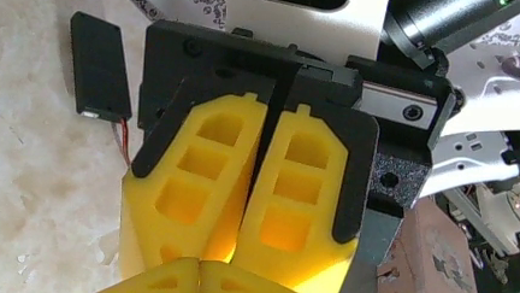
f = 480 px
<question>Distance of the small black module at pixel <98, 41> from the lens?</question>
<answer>23.6 inches</answer>
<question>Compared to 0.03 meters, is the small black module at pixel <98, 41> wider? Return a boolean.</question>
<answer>true</answer>
